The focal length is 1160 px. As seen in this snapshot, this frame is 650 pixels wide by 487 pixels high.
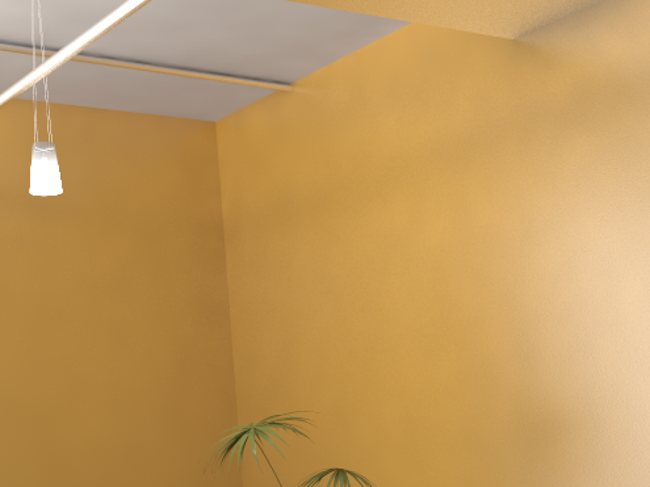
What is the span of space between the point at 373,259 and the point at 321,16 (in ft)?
5.56

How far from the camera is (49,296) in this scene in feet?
28.3

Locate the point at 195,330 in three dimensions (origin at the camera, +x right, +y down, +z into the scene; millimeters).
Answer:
(-1041, 696, 9330)

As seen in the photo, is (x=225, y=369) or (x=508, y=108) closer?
(x=508, y=108)

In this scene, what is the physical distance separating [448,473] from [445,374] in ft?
2.08

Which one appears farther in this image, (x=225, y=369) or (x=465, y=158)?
(x=225, y=369)

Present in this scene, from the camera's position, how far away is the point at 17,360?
27.6ft

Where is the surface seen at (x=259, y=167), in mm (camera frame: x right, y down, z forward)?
(-520, -602, 9286)

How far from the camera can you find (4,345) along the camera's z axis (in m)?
8.36

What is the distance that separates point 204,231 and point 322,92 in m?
1.67

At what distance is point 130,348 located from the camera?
8.96m

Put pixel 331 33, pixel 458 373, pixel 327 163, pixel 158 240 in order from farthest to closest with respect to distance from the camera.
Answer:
pixel 158 240 > pixel 327 163 > pixel 331 33 > pixel 458 373

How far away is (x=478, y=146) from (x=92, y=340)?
3.36 m

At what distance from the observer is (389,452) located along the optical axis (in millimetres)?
7899

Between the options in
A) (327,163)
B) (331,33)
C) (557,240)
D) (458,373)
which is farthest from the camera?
(327,163)

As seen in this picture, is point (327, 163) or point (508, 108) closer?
point (508, 108)

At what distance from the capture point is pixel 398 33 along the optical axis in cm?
798

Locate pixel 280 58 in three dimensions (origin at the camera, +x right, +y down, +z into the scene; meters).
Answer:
(-0.32, -1.32, 8.37)

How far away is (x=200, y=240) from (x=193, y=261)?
0.62 feet

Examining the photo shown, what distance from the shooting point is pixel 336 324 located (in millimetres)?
8417

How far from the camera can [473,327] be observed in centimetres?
730

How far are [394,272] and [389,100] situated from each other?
3.88 feet

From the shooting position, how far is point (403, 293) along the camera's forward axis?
784 cm
